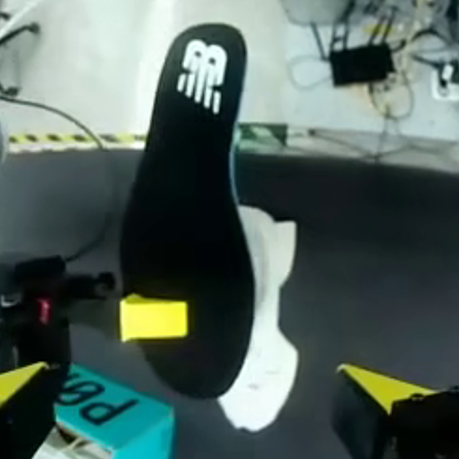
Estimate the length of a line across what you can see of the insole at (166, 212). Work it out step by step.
Physical size ~ 7.1 cm
Edges: (126, 214), (237, 210)
Size in pixels = sqrt((237 - 126)**2 + (214 - 210)**2) = 111 px
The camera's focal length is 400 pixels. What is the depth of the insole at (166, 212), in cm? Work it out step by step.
Depth = focal length * physical size / size in pixels = 400 * 7.1 / 111 = 25.6 cm
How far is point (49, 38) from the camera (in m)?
1.858
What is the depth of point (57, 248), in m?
0.691
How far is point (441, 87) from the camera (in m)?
0.935
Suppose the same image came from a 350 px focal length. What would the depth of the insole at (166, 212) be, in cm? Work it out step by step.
Depth = focal length * physical size / size in pixels = 350 * 7.1 / 111 = 22.4 cm
